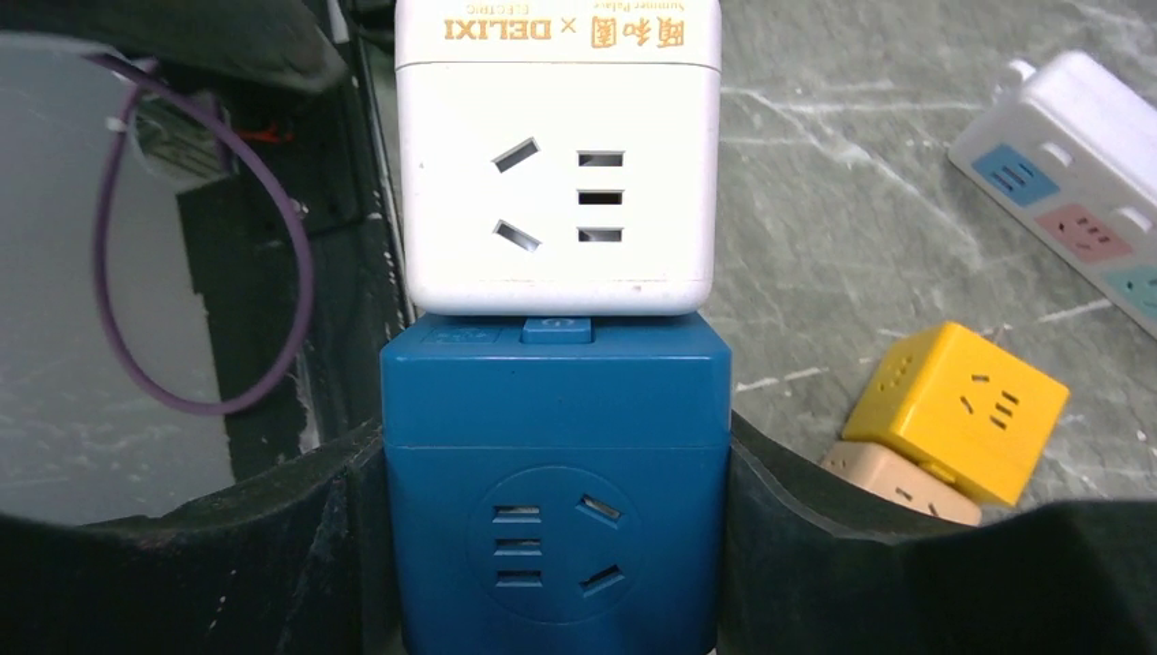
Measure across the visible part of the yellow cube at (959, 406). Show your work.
Physical span ≈ 6.3 cm
Endpoints: (927, 473), (990, 343)
Span in pixels = √((990 - 927)² + (473 - 343)²) = 144 px
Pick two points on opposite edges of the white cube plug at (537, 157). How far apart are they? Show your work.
Physical span ≈ 5.4 cm
Endpoints: (399, 157), (716, 157)
Span in pixels = 716 - 399 = 317 px
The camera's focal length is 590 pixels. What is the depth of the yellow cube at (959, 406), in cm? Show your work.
Distance from the camera = focal length × physical span / span in pixels = 590 × 6.3 / 144 = 25.8 cm
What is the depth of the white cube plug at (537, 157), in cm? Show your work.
Distance from the camera = focal length × physical span / span in pixels = 590 × 5.4 / 317 = 10.1 cm
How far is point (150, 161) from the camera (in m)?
0.368
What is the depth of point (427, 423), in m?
0.096
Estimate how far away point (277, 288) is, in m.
0.351
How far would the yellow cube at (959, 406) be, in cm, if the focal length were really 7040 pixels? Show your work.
Distance from the camera = focal length × physical span / span in pixels = 7040 × 6.3 / 144 = 308.0 cm
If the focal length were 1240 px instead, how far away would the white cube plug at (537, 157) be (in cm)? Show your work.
Distance from the camera = focal length × physical span / span in pixels = 1240 × 5.4 / 317 = 21.1 cm
